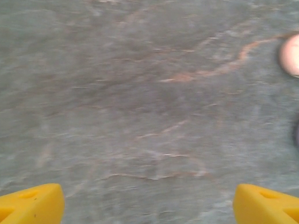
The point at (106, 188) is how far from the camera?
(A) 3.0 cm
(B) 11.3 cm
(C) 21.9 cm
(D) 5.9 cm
(C)
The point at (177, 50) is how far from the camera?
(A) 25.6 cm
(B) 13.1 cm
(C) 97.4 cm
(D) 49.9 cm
(A)
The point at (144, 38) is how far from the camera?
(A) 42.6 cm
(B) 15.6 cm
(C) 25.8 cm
(C)
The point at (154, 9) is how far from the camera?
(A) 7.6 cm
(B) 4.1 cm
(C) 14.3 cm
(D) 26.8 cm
(D)
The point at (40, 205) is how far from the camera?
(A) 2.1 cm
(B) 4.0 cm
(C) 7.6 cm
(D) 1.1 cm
(C)
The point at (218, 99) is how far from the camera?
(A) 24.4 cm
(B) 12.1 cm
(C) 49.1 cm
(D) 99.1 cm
(A)
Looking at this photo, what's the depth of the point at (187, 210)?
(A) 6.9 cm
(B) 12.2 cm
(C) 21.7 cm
(C)
